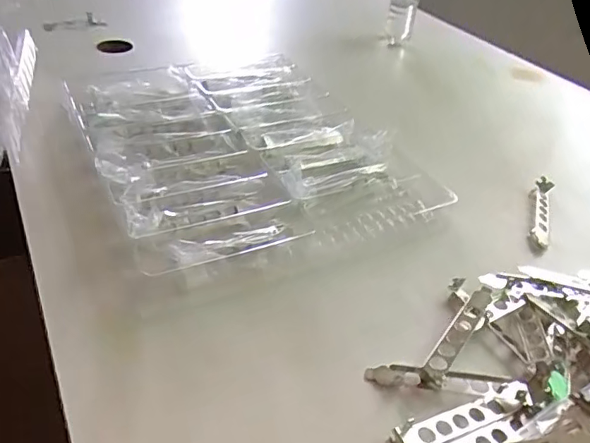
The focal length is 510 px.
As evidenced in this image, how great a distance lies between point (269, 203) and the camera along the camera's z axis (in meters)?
0.506

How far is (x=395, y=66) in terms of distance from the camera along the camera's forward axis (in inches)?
37.54

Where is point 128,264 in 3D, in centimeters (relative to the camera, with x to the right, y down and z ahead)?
(-15.1, 3.9, 46.6)

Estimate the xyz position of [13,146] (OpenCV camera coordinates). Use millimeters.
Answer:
(-333, -89, 610)

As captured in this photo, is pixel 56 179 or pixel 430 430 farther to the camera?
pixel 56 179

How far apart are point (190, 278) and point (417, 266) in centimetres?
21.7

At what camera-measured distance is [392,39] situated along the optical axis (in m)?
0.938

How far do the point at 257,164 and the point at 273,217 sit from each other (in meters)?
0.113

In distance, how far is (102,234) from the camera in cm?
51.1

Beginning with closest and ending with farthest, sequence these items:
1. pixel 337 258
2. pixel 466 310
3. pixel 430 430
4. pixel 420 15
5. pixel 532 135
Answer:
pixel 430 430
pixel 466 310
pixel 337 258
pixel 532 135
pixel 420 15

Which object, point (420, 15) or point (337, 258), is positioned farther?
point (420, 15)

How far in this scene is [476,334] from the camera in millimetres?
437

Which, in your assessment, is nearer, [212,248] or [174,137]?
[212,248]

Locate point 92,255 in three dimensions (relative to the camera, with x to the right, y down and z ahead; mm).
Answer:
(-195, 33, 496)

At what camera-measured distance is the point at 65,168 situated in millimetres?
614

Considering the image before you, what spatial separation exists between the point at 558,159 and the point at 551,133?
0.237 feet

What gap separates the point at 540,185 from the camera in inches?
23.70

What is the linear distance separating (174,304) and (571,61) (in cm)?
112.0

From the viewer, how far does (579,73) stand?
1184mm

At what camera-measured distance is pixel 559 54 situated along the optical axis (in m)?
1.154

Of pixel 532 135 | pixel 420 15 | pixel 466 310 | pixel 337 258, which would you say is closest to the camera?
pixel 466 310

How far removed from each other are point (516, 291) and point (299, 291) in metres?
0.195

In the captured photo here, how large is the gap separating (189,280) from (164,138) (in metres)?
0.225
